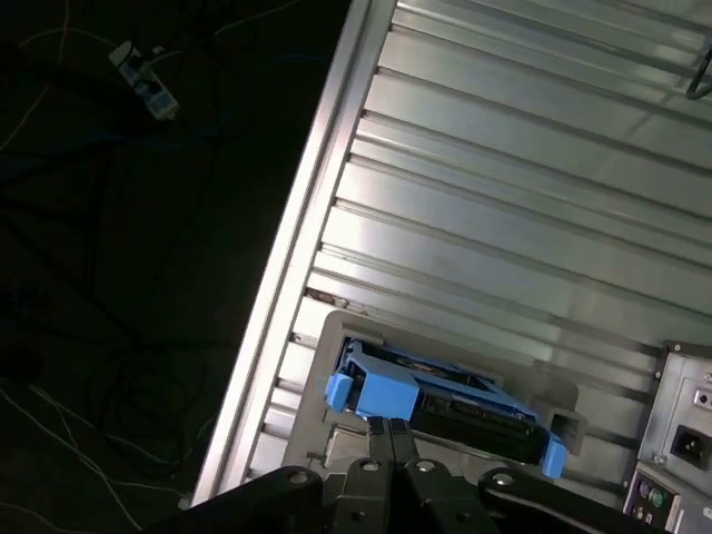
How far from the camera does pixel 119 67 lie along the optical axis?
119.9cm

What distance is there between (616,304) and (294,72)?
1113 mm

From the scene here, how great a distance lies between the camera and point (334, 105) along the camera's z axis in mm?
373

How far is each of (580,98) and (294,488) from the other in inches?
15.70

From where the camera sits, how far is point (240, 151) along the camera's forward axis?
1.220 meters

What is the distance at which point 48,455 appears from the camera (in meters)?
1.206

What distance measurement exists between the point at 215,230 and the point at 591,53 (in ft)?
3.365

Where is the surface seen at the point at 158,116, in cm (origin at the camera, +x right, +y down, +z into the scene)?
(-54.4, -43.2, 120.2)

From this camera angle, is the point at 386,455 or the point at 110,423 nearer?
the point at 386,455

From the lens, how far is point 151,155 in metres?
1.215

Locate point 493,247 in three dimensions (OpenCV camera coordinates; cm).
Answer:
(11.6, -2.2, 37.2)

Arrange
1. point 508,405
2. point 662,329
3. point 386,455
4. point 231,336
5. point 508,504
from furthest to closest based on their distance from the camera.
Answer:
point 231,336
point 662,329
point 508,405
point 386,455
point 508,504

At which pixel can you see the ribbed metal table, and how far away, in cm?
(501, 167), 37.4 cm

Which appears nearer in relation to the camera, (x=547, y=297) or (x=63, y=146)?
(x=547, y=297)

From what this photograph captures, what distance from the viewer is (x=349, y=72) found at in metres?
0.376

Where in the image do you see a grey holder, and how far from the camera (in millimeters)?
(335, 335), 358 millimeters

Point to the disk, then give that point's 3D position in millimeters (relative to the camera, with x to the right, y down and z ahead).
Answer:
(473, 411), at (57, 67, 214)

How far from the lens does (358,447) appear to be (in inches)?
13.59

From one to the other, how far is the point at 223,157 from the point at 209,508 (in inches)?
48.62

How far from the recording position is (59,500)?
120.5 centimetres
